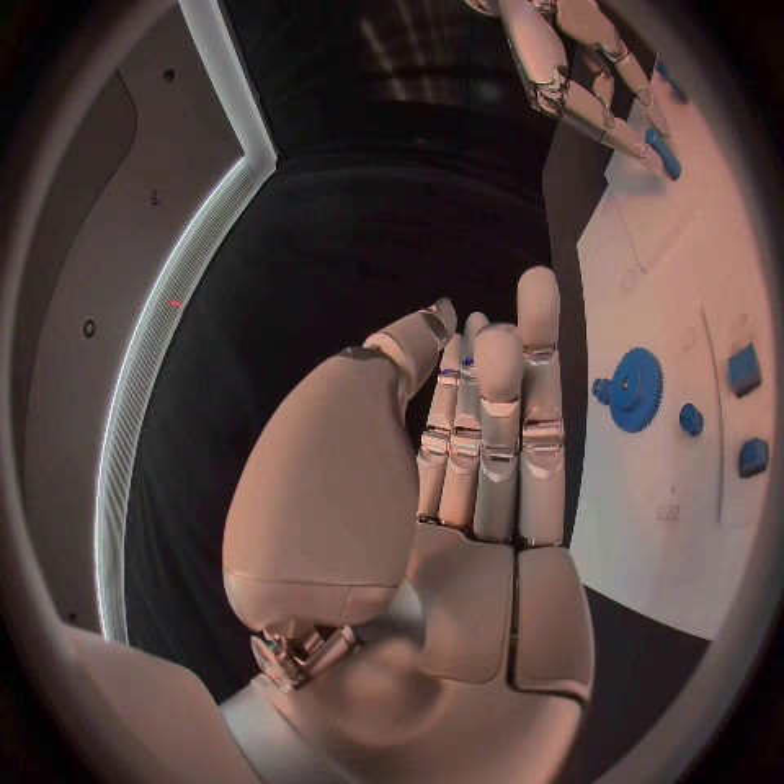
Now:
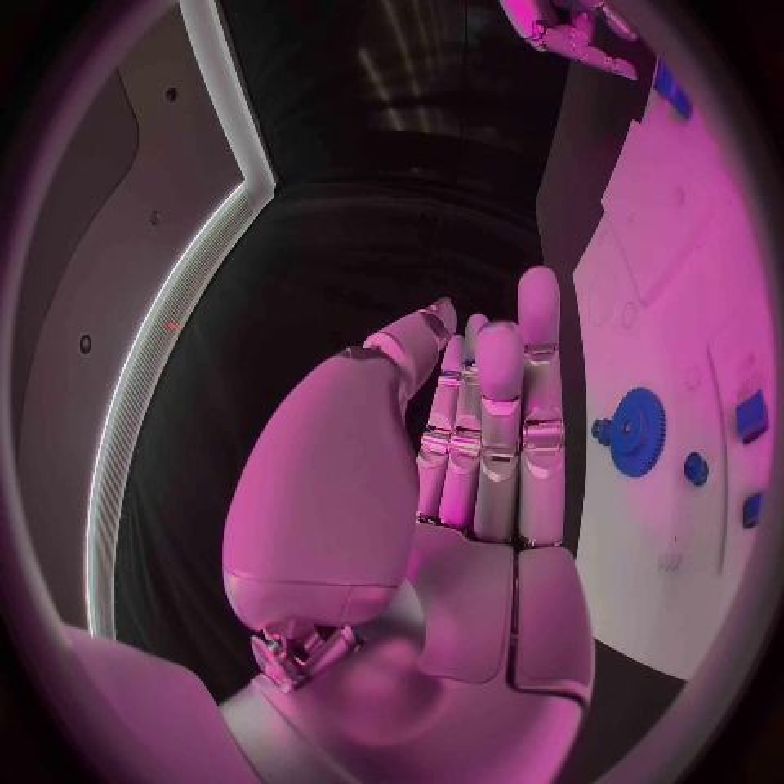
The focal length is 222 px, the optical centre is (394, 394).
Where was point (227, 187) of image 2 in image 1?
[228, 162]
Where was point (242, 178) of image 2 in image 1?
[242, 153]
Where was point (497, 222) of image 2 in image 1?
[502, 194]
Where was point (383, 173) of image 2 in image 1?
[386, 144]
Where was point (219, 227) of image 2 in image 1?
[220, 203]
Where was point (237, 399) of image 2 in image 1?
[244, 371]
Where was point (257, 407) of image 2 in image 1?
[263, 377]
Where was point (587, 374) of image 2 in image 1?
[588, 340]
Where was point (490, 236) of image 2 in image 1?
[496, 207]
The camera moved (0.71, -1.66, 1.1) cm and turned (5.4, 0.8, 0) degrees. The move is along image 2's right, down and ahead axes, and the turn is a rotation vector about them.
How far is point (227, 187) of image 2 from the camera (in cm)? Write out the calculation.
In image 1: (228, 162)
Lens distortion: too large to triangulate
Depth by eye ≈ 79.6 cm
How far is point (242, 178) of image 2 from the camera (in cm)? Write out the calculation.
In image 1: (242, 153)
Lens distortion: too large to triangulate
Depth by eye ≈ 83.7 cm
